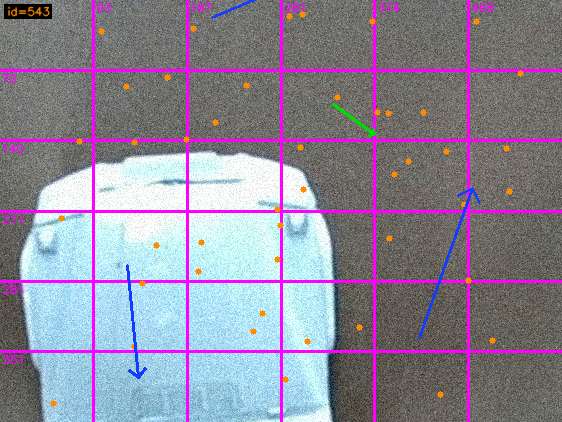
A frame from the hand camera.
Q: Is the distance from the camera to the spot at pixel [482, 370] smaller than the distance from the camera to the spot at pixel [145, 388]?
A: No
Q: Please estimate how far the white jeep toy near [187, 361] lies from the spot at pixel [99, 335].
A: About 0.014 m
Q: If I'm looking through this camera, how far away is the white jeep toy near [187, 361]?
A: About 0.131 m
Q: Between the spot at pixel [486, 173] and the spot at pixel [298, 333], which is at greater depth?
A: The spot at pixel [486, 173]
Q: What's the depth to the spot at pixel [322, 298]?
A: About 0.140 m
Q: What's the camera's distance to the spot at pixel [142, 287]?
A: About 0.131 m
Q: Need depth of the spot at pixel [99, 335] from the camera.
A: About 0.130 m
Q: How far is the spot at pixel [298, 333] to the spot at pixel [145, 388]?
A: About 0.026 m
